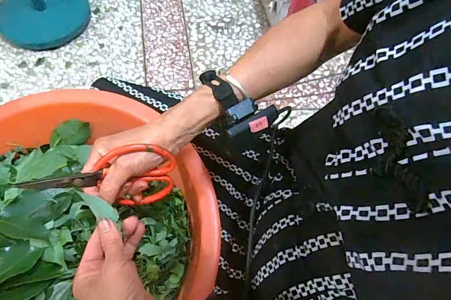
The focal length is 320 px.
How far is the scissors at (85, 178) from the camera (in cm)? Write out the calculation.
Edge pixels: (15, 184), (174, 184)
True span across the line of sight ≈ 17.0 cm
Apparent span = 174 - 15 = 159 px
Distance = focal length · true span / apparent span = 320 · 17.0 / 159 = 34.2 cm
